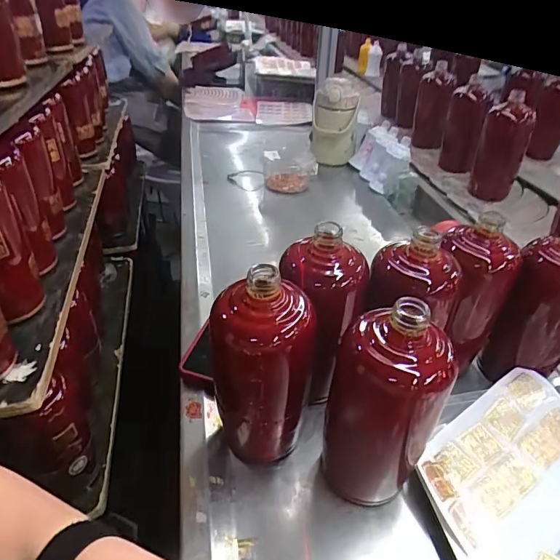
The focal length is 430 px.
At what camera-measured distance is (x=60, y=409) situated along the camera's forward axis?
0.474 meters

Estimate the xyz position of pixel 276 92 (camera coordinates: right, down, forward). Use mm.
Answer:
(-15, -696, 1602)

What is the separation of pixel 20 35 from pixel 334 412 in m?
0.666

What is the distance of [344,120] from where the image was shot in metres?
1.013

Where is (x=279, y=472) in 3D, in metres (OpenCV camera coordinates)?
(0.000, 0.176, 0.393)

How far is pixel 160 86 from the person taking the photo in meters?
1.520

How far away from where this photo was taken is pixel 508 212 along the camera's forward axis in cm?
88.1

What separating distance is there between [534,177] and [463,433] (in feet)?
2.541

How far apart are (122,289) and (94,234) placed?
0.126m

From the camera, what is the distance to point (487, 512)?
37.1 centimetres

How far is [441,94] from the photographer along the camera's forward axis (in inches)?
41.34

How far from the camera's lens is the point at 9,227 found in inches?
17.97

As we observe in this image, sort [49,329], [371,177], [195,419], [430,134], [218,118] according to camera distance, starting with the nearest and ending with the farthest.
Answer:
[195,419], [49,329], [371,177], [430,134], [218,118]

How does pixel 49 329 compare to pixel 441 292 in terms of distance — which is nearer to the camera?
pixel 441 292

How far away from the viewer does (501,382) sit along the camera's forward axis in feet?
1.491

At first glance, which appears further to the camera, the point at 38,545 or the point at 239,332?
the point at 239,332

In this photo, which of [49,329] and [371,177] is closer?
[49,329]

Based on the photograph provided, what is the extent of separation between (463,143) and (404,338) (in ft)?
2.735

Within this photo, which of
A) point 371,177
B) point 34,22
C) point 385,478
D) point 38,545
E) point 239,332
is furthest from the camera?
point 371,177

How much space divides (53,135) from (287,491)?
0.618 metres

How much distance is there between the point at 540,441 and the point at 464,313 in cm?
14.1

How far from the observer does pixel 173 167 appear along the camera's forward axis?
1568 millimetres

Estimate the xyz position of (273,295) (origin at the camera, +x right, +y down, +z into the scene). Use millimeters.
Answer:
(-5, 11, 316)
